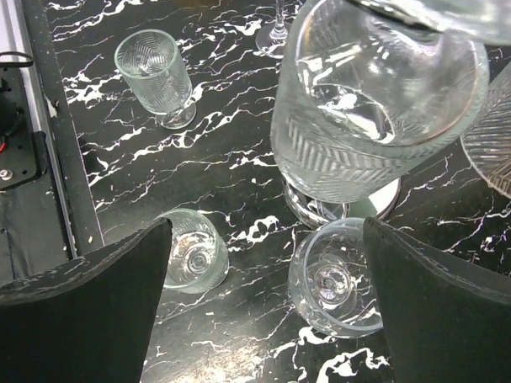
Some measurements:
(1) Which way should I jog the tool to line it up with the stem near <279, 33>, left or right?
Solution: right
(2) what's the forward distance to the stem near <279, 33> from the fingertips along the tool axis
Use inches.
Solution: 16.0
